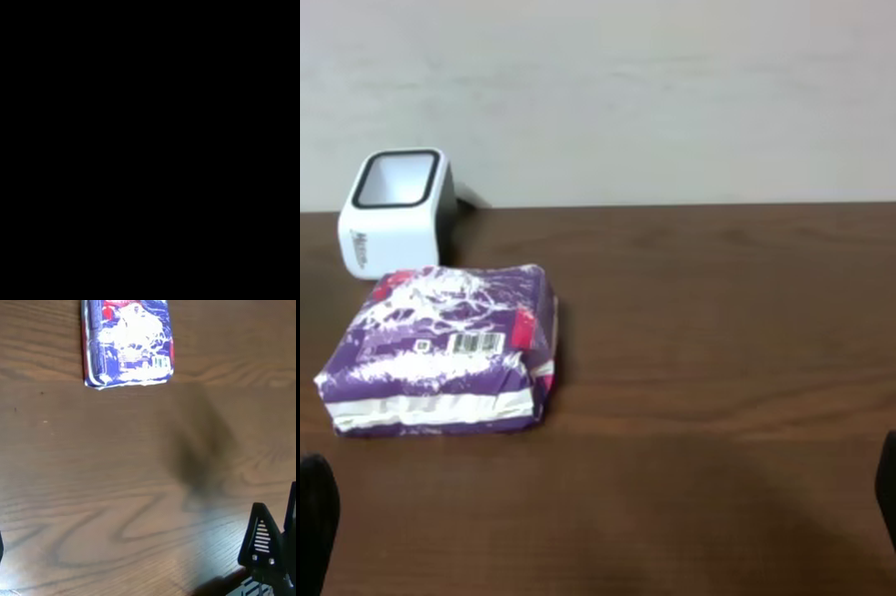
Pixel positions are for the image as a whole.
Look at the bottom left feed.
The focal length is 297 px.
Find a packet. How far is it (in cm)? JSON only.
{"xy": [127, 334], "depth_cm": 36.8}
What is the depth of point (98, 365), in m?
0.36
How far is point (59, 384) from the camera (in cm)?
38.1
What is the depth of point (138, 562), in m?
0.45
